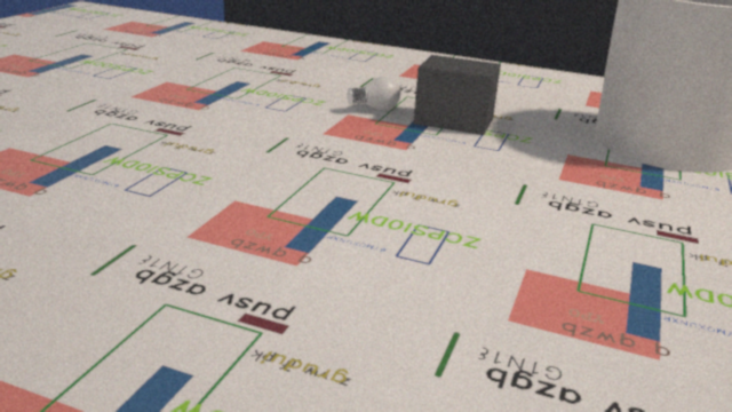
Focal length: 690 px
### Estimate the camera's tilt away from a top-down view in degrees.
63°.

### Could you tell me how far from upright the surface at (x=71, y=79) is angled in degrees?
90°.

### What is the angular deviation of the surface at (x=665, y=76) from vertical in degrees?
1°.

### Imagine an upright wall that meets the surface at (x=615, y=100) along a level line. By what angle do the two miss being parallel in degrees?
2°.

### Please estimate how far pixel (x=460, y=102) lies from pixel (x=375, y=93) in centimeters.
6cm.

